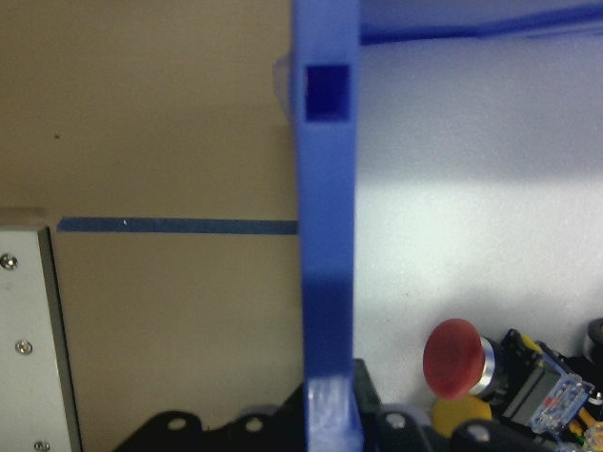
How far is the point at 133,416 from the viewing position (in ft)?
1.073

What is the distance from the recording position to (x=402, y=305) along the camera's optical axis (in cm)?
31.5

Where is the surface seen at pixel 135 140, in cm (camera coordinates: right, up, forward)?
(-10.2, 5.3, 27.3)

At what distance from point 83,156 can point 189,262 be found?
0.093 metres

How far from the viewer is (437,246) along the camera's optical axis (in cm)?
30.5

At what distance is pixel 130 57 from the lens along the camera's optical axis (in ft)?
0.851

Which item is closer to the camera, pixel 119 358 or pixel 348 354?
pixel 348 354

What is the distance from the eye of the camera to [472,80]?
275mm

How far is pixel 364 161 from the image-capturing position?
0.932 ft

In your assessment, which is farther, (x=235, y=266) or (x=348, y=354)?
(x=235, y=266)

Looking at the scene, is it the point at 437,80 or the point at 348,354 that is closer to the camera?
the point at 348,354

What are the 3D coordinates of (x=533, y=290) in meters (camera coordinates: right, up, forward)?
(0.169, -0.047, 0.318)

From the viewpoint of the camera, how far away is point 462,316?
1.053ft

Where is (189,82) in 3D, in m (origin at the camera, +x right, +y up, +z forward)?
(-0.067, 0.086, 0.264)

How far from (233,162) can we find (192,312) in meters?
0.107

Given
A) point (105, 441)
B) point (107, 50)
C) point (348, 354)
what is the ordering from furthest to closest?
1. point (105, 441)
2. point (107, 50)
3. point (348, 354)

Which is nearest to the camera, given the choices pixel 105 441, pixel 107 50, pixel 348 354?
pixel 348 354

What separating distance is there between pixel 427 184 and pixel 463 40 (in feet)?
0.295

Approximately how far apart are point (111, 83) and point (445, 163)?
0.700ft

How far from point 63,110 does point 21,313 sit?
0.133 metres

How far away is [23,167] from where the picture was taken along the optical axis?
27.3cm

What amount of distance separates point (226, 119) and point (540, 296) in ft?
0.836

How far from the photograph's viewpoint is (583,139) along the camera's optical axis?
0.290 meters
